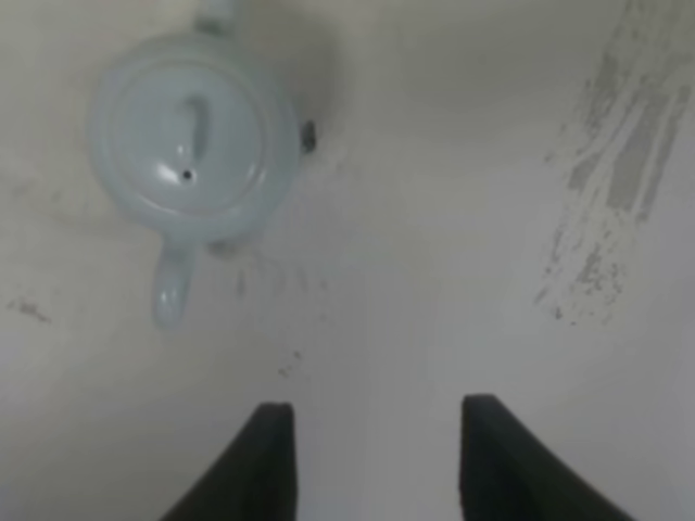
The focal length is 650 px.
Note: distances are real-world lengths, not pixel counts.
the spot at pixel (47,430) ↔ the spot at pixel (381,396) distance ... 14.8 cm
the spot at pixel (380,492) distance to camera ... 31.1 cm
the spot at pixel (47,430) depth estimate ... 28.9 cm
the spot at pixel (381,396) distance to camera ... 30.3 cm
